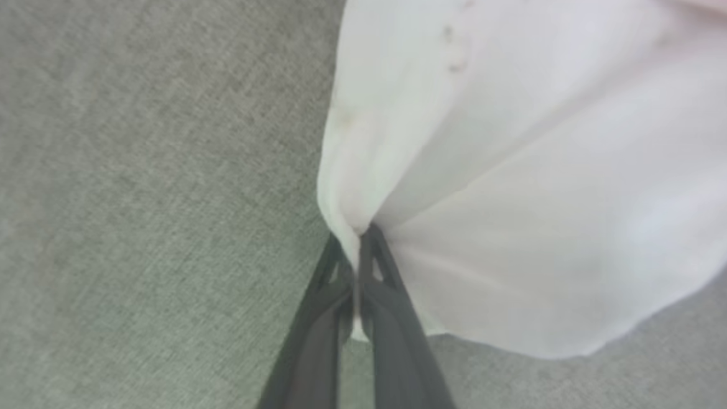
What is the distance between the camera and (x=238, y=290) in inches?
3.87

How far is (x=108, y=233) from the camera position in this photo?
0.097 metres

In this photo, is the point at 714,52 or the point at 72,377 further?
the point at 72,377

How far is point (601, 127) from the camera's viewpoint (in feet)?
0.272

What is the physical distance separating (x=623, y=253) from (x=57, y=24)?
0.508 ft

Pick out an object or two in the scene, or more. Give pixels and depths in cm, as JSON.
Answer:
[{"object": "white sleeve", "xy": [526, 176], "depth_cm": 8.8}]

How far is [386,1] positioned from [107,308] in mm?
114

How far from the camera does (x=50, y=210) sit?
0.097 m

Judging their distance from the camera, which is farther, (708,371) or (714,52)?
(708,371)

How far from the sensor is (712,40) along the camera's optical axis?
76 mm

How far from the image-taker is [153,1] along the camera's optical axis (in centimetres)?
8.0

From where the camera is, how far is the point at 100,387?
0.113 m

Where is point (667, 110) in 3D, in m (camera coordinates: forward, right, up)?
(0.080, 0.073, 0.023)

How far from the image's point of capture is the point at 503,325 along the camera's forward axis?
0.330ft

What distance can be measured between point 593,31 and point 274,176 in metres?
0.082

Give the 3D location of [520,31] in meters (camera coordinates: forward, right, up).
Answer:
(0.078, 0.036, 0.039)

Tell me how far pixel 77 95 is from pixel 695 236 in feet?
0.542
